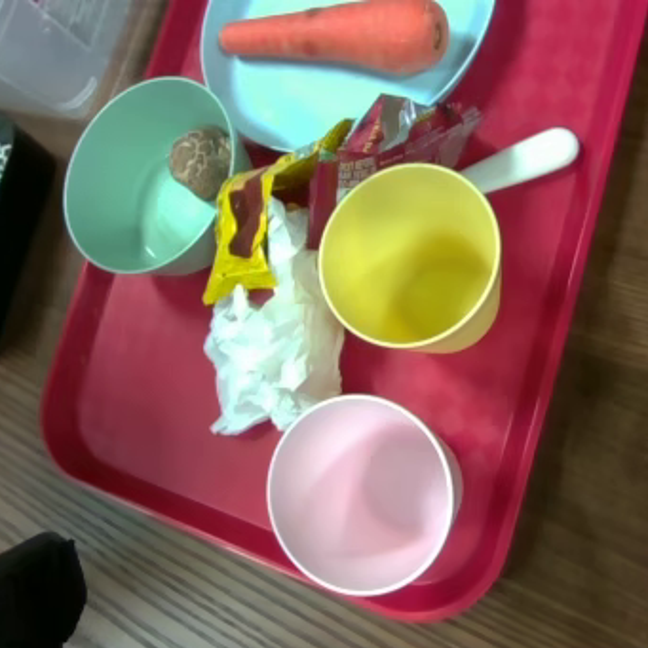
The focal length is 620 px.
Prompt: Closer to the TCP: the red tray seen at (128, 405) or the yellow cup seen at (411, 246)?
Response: the yellow cup

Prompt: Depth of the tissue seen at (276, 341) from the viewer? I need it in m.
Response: approximately 0.296 meters

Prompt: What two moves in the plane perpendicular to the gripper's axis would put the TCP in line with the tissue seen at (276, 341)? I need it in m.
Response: left 0.043 meters and down 0.052 meters

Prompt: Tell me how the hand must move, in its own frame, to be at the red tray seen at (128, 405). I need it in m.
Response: left 0.149 meters, down 0.125 meters and forward 0.260 meters

